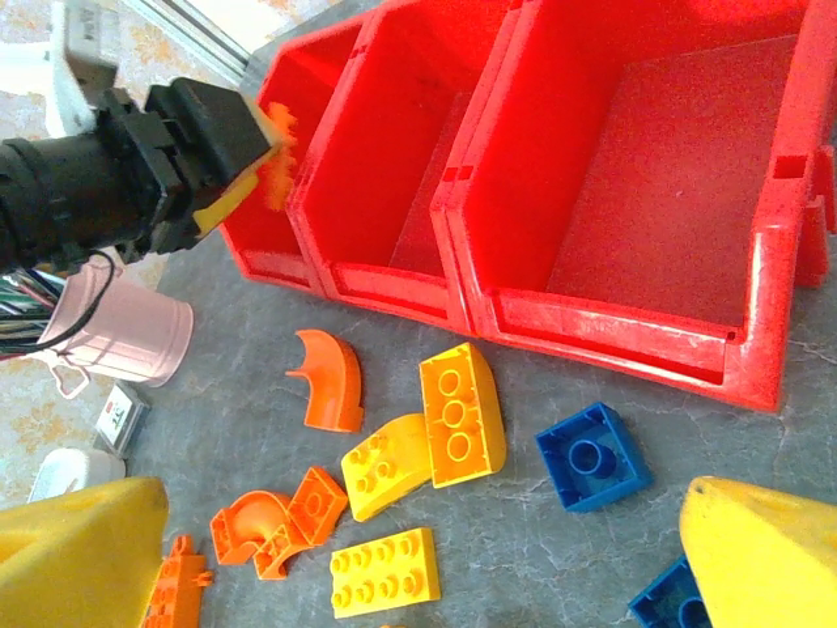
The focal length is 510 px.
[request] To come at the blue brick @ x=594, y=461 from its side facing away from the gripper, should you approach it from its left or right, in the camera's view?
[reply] Right
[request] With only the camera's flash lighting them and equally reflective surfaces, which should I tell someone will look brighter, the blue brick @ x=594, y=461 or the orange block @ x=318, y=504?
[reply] The blue brick
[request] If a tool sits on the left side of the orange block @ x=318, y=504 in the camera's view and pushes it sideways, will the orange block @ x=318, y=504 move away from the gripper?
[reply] No
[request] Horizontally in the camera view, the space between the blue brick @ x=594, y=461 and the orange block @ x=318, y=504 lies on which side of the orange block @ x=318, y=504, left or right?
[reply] Right
